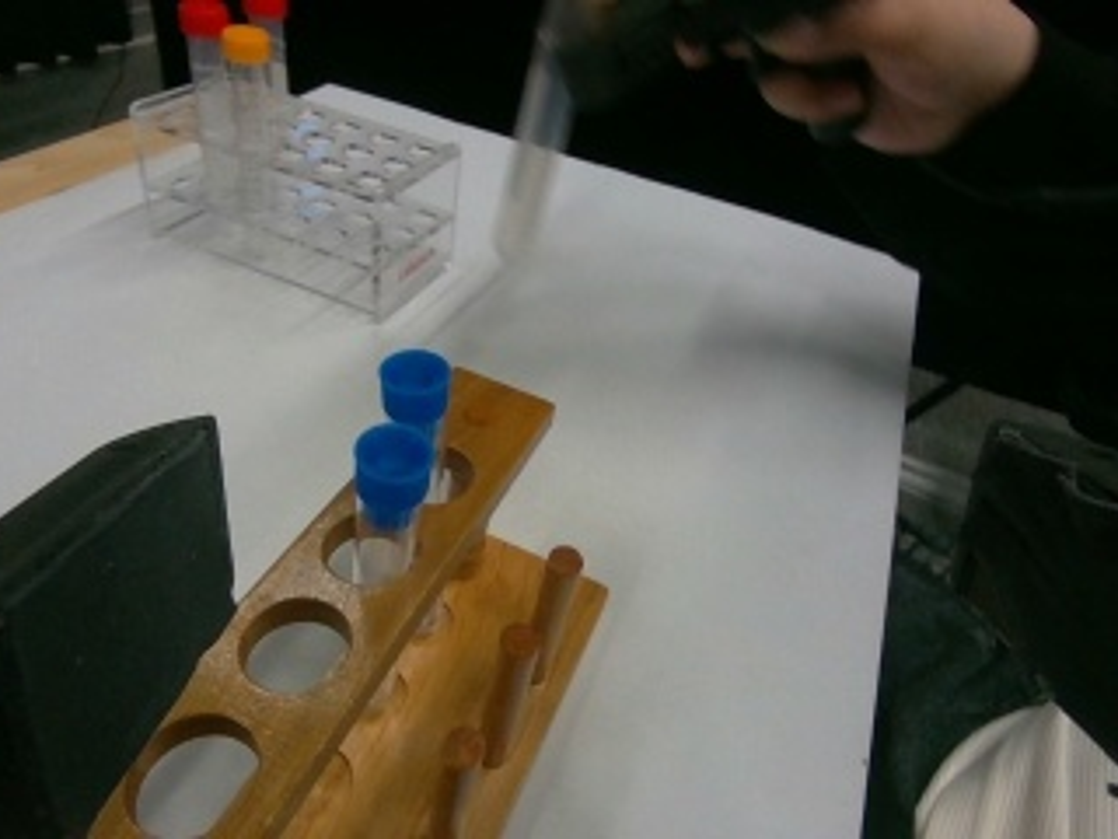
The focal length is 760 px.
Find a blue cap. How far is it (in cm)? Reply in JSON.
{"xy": [414, 372], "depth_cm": 17.8}
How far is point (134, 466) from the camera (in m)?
0.071
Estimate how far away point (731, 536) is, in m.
0.316
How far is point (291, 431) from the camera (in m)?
0.329
